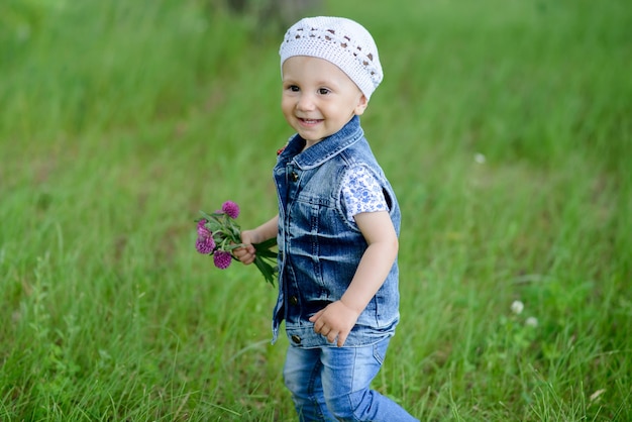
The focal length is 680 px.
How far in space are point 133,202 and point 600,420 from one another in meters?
2.46

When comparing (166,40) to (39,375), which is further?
(166,40)

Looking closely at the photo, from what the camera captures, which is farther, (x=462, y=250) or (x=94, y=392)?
(x=462, y=250)

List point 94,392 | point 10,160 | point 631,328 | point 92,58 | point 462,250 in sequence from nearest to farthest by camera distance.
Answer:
point 94,392 → point 631,328 → point 462,250 → point 10,160 → point 92,58

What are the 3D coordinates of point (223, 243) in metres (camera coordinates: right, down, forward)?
(-0.28, 0.10, 2.04)

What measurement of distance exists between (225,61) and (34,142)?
6.28ft

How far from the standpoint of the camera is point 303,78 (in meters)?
1.84

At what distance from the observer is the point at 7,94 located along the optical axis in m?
4.27

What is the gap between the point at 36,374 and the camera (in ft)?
7.52

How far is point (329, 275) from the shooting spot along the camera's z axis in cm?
192

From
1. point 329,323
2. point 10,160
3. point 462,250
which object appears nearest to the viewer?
point 329,323

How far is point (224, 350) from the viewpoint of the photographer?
8.76ft

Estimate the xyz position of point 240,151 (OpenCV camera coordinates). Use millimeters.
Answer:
(-460, -361, 4148)

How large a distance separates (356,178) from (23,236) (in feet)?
6.26

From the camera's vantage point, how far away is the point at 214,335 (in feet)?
8.99

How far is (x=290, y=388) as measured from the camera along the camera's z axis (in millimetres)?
2176

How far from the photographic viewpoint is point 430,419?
238 cm

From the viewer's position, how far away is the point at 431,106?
4.75m

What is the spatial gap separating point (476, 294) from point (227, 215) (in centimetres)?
147

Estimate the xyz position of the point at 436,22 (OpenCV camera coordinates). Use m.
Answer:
(1.24, -1.94, 6.98)

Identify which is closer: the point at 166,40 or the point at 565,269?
the point at 565,269

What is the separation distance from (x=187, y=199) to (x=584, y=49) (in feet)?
11.9

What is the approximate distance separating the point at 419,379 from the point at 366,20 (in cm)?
523
